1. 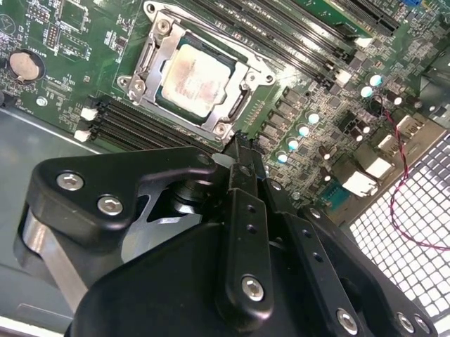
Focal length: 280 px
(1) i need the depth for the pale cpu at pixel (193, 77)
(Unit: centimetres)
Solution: Approximately 19.9 cm.
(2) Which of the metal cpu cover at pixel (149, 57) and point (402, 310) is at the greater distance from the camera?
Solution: My answer is the metal cpu cover at pixel (149, 57).
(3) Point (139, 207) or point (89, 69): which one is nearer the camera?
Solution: Point (139, 207), it seems.
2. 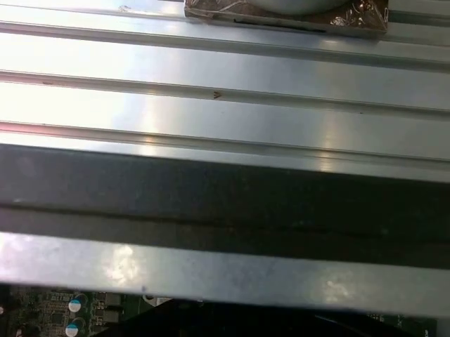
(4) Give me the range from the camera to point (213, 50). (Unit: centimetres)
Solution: 22.4 cm.
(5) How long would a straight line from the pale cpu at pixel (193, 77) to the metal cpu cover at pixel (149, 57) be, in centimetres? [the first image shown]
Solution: ~3.4 cm
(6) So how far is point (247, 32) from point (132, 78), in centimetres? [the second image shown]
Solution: Around 9.9 cm.
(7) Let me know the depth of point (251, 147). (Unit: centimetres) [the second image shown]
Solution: I'd estimate 21.9 cm.
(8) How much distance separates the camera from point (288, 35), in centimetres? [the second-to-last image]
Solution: Close to 18.8 cm.
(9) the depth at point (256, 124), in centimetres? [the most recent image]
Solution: I'd estimate 21.8 cm.
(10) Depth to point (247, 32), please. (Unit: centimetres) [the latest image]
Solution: That's 22.3 cm.
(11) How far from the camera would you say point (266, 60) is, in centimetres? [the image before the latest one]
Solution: The depth is 19.9 cm.
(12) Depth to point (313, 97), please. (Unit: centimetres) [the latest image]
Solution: Around 21.9 cm.
